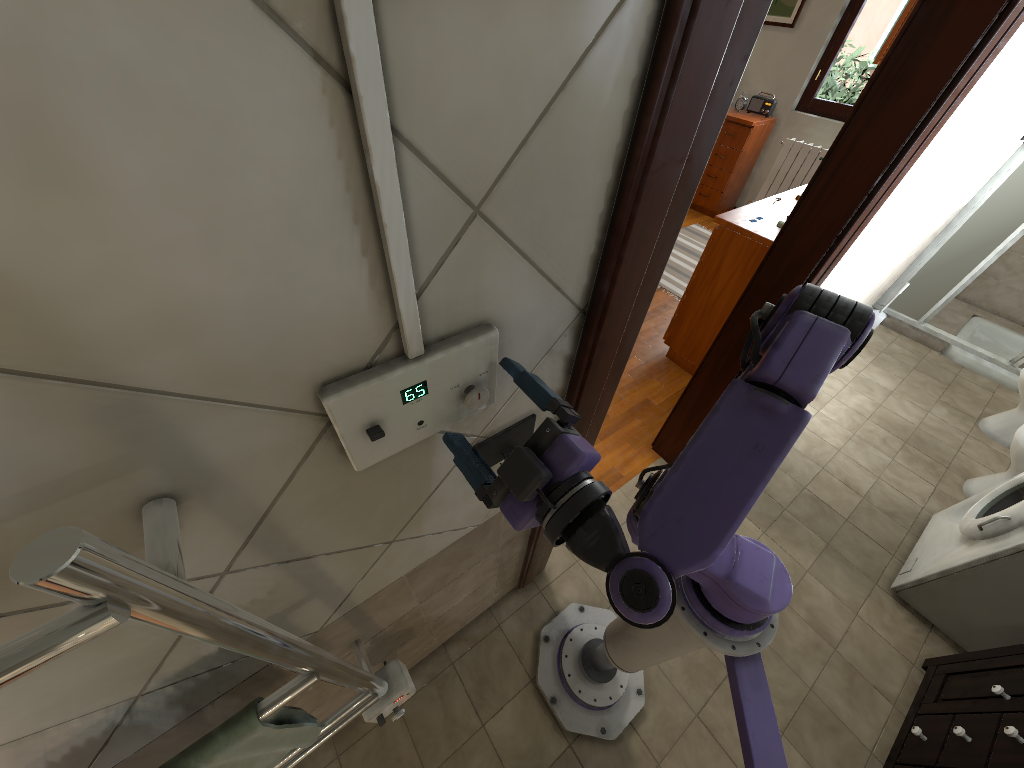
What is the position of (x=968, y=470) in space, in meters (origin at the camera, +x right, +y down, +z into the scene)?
(2.412, 0.457, 1.971)

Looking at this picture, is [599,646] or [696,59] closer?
[696,59]

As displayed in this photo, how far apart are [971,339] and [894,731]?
2961 mm

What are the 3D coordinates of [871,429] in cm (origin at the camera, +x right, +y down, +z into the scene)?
(204.6, 25.9, 212.3)

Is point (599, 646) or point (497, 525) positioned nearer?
point (497, 525)

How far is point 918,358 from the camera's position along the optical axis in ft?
8.50

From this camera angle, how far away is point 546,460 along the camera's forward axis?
1.065 feet

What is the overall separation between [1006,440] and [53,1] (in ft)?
11.68

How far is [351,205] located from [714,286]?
2.14 m

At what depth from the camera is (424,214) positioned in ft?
0.92

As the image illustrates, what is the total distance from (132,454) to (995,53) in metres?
1.52

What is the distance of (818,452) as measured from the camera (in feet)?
6.53

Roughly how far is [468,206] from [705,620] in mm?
630

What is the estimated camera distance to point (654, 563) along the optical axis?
27.4 centimetres

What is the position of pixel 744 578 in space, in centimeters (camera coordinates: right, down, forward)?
(31.0, 25.9, 49.7)

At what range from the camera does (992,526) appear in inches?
50.58

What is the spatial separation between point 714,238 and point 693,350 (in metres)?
0.65

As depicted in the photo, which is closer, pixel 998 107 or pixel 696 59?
pixel 696 59

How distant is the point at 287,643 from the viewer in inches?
15.27

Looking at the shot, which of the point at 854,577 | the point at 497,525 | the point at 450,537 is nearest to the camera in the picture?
the point at 450,537

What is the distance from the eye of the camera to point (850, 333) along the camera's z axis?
0.971ft

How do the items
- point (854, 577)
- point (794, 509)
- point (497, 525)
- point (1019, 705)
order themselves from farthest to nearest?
1. point (794, 509)
2. point (854, 577)
3. point (1019, 705)
4. point (497, 525)

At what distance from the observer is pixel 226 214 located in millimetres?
212
